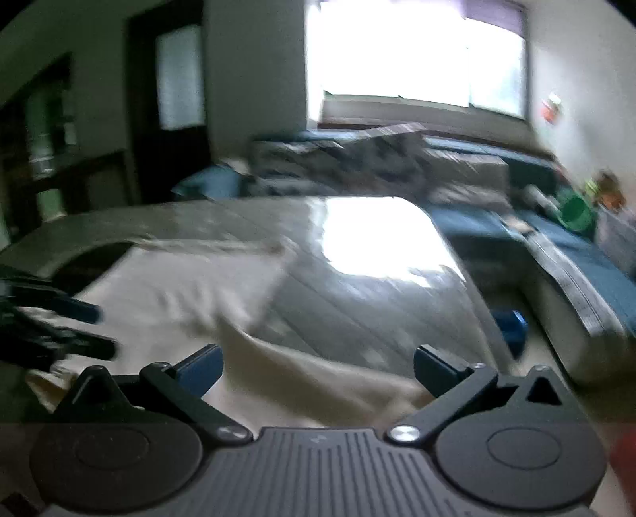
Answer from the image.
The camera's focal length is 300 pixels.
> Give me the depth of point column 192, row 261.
41.9 cm.
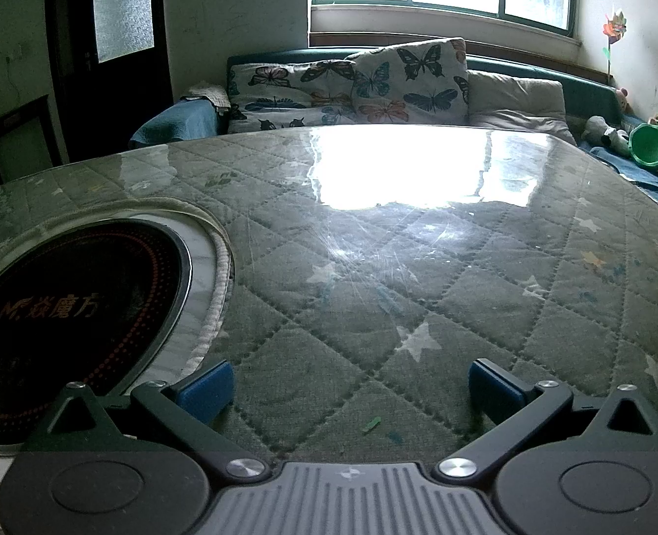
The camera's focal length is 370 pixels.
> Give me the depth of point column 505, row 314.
18.6 cm.
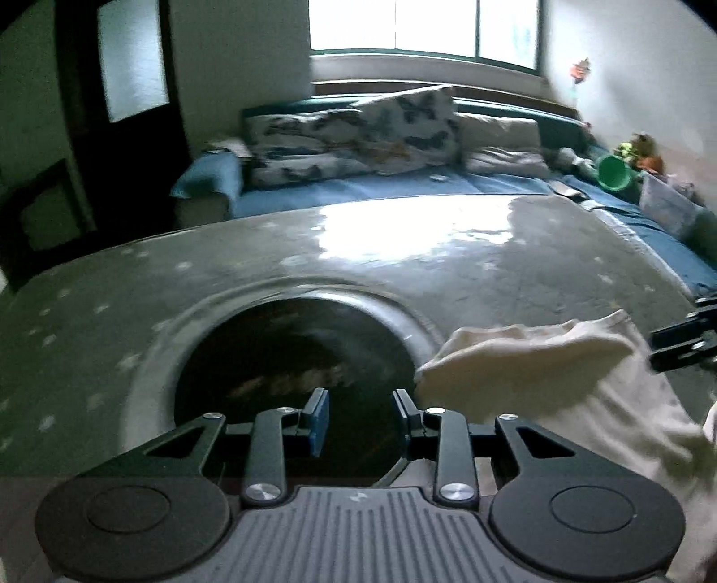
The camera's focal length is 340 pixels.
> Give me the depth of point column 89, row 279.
42.4 cm.
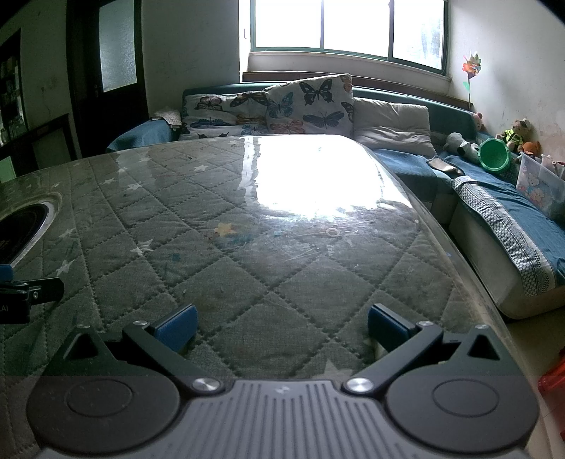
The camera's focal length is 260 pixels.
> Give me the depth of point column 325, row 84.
148.4 cm.
